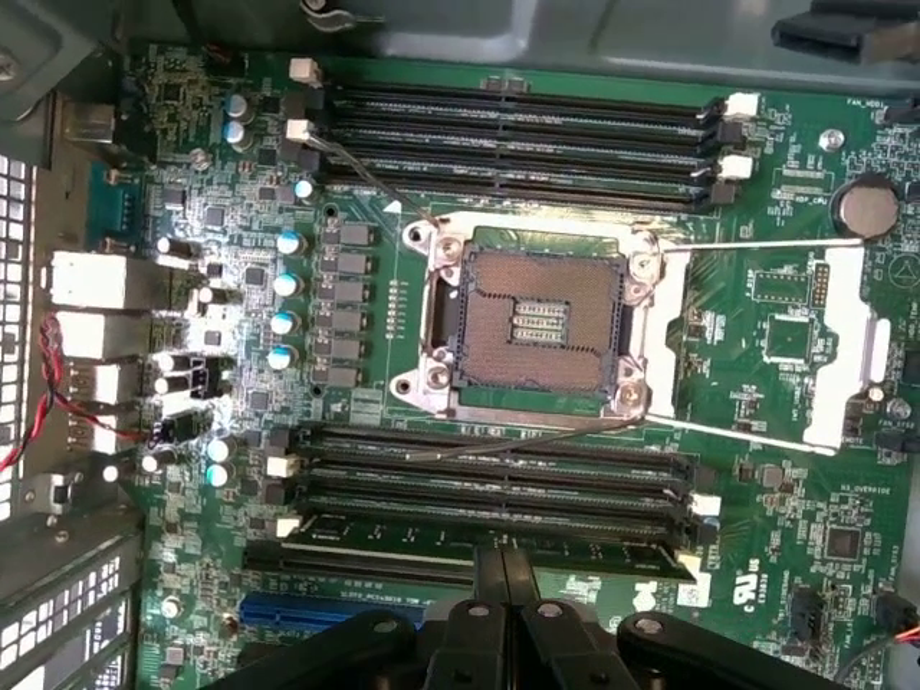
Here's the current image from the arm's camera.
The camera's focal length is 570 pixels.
(1) what is distance of the green motherboard to the camera
Solution: About 8.1 inches.
(2) width of the square open processor socket?
Solution: About 2.3 inches, judging by the image.
(3) Tell me the distance from the viewpoint to the square open processor socket.
Solution: Approximately 8.2 inches.
